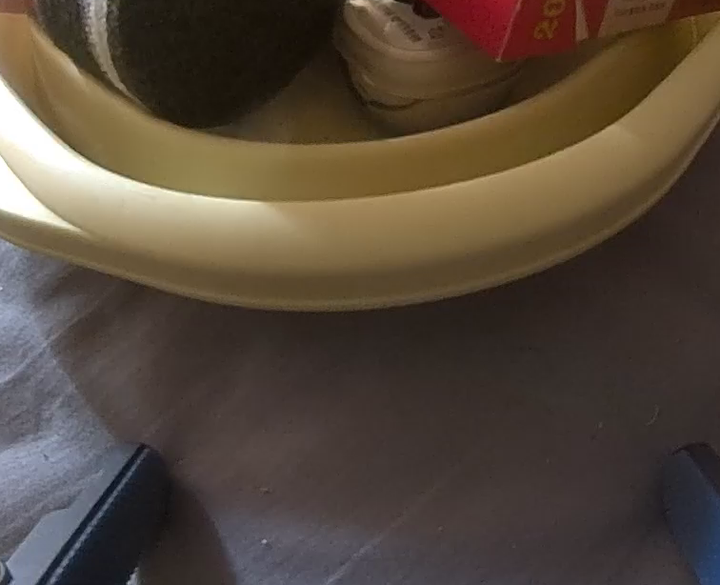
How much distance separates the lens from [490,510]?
104mm

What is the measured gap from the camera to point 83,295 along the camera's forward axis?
0.132m

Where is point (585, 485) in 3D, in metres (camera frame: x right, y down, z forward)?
(0.044, 0.038, 0.105)

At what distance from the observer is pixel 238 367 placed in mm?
122

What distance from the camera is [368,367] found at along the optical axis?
121mm

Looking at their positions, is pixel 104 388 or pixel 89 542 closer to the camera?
pixel 89 542

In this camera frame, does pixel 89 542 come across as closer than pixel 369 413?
Yes

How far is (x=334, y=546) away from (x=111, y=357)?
0.064 metres

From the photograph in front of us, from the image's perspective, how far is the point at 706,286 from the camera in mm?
124

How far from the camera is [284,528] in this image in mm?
104

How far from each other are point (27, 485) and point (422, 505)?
0.275 ft

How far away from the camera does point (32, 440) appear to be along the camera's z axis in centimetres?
11.3

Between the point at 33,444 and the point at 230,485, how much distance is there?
4.7 cm

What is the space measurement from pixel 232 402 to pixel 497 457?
0.179ft

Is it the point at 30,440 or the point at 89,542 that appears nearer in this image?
the point at 89,542

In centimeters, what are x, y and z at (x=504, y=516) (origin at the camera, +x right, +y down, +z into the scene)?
(2.7, 4.3, 10.3)

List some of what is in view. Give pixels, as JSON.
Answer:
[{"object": "cream plastic basin", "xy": [324, 228]}]

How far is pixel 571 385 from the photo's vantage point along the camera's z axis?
0.116 m
